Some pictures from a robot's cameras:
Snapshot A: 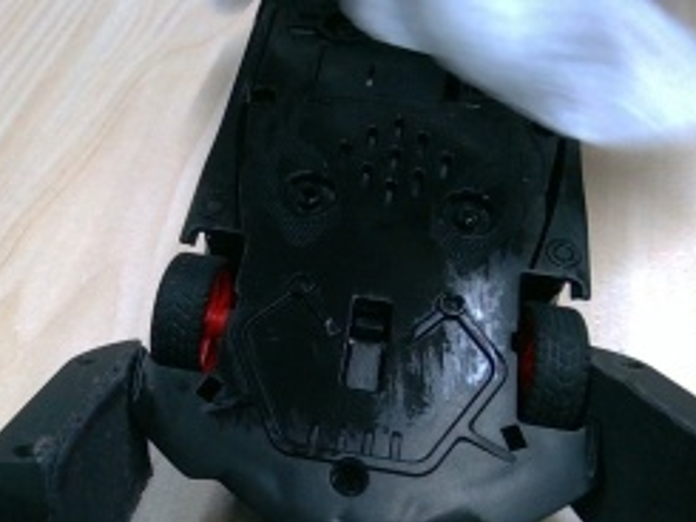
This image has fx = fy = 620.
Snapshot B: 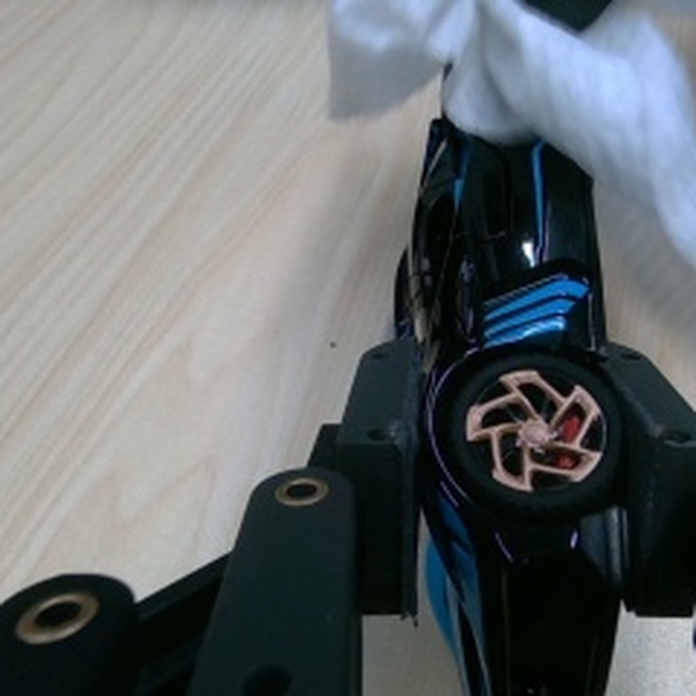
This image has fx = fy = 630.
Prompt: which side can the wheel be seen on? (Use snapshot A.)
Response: Left

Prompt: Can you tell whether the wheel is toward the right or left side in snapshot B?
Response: Right

